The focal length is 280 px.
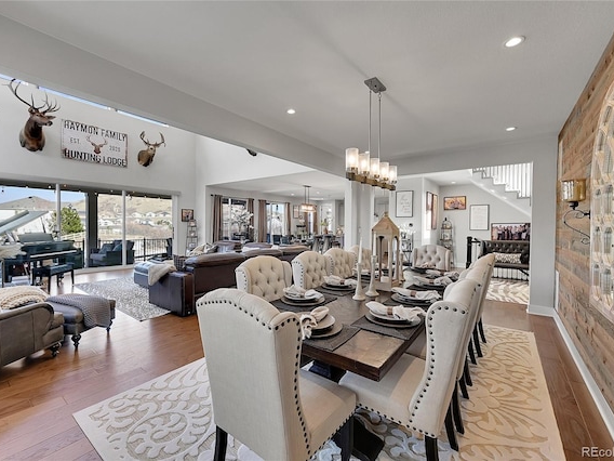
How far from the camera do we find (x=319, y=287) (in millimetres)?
2745

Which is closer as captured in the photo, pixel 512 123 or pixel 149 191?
pixel 512 123

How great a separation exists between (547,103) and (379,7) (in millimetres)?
2684

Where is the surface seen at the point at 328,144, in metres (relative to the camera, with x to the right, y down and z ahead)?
(0.37, -1.54, 4.99)

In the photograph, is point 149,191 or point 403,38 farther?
point 149,191

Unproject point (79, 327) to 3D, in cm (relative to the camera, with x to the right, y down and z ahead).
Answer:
(-244, 104, 298)

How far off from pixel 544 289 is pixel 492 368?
2.54 meters

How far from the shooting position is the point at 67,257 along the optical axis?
6.46m

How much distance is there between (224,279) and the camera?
15.3 ft

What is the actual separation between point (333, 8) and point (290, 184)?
7611mm

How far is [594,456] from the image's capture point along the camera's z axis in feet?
5.58

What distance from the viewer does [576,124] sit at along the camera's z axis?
3181 mm

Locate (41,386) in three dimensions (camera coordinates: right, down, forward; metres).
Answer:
(-2.22, 1.30, 2.32)

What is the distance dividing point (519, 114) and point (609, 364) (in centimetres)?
291

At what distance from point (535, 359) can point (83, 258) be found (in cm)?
970

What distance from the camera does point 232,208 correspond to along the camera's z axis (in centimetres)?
1081

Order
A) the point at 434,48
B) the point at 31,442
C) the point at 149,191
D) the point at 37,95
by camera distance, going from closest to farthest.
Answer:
the point at 31,442
the point at 434,48
the point at 37,95
the point at 149,191

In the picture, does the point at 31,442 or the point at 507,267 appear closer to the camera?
the point at 31,442

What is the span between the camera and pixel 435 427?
137 centimetres

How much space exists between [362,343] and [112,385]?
88.1 inches

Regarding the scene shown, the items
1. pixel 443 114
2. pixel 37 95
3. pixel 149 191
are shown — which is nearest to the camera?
pixel 443 114

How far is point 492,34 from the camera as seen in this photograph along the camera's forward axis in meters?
2.05

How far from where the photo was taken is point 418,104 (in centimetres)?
325
